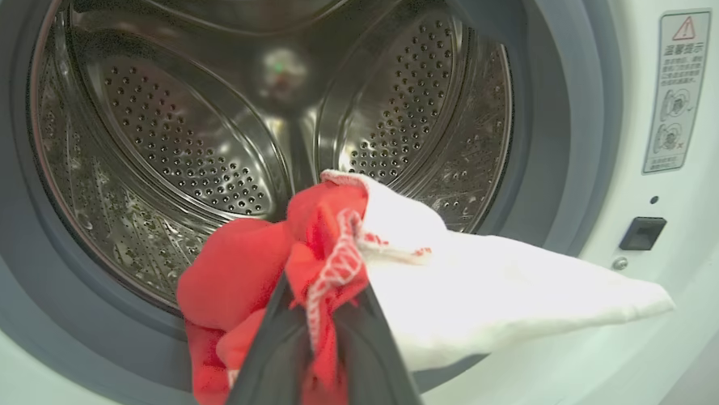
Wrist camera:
Question: By how much does the camera's distance to the point at (128, 106) exceed its distance to the point at (75, 304)?
Answer: About 11.0 in.

Question: distance from camera to the point at (110, 212)?
Answer: Somewhere near 17.7 in.

Question: How far does the camera sit from the shiny drum seen at (183, 114)?
Answer: 20.3 in.

Question: Looking at this photo, is the point at (424, 6) or the point at (585, 48) farther from where the picture was taken?
Answer: The more distant is the point at (424, 6).

Question: I want to know how far the point at (178, 13) is from the camera.
Answer: I'd estimate 17.4 in.

Question: How far does the camera sit from the point at (319, 67)?
Answer: That's 19.8 in.

